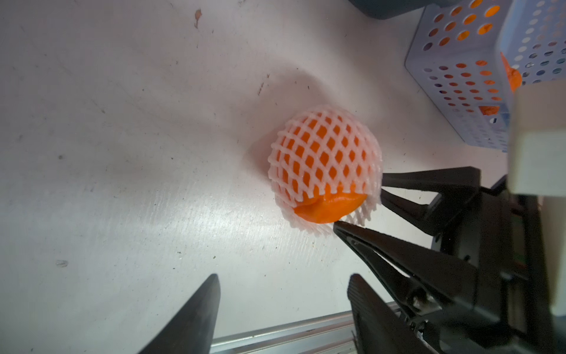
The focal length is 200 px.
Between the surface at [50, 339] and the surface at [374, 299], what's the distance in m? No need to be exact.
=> 0.20m
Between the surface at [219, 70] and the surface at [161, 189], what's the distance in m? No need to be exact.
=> 0.09m
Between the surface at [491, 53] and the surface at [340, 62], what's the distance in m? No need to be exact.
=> 0.12m
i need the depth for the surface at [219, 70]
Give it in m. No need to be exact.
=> 0.14m
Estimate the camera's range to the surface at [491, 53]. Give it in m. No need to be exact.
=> 0.16m
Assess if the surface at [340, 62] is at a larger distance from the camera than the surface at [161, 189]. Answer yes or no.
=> Yes
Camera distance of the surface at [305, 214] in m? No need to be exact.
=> 0.14m
